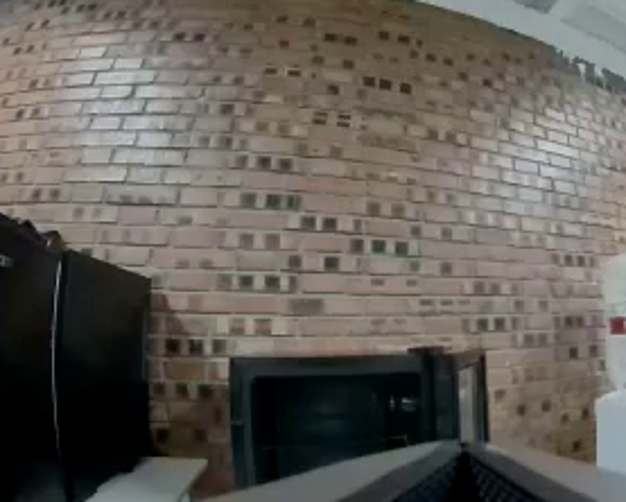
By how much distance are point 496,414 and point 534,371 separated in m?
0.21

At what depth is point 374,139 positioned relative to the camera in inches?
44.31

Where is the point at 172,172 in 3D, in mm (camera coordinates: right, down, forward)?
(-437, -237, 1102)

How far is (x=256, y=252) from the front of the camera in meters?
1.04

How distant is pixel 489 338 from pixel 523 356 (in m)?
0.15

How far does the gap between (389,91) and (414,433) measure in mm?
1105

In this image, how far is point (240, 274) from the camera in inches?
40.40

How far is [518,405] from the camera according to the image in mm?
902

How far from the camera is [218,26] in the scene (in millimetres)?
1243

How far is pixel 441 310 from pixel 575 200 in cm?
75.7

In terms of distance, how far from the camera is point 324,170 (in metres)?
1.10

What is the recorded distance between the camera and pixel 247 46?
1.22m

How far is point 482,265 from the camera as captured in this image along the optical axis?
1.02m

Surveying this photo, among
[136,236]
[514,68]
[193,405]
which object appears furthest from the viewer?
[514,68]

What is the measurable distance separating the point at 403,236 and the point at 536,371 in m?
0.66

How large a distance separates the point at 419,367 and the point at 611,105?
5.599ft

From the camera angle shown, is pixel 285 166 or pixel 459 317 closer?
pixel 459 317

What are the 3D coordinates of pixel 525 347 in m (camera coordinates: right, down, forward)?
(0.686, 0.324, 0.947)

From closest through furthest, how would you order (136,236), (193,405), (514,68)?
(193,405) → (136,236) → (514,68)

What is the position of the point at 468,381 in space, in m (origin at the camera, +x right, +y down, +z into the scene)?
(0.368, 0.327, 0.743)

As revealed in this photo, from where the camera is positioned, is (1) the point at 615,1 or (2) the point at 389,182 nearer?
(2) the point at 389,182

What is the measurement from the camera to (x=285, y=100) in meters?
1.16
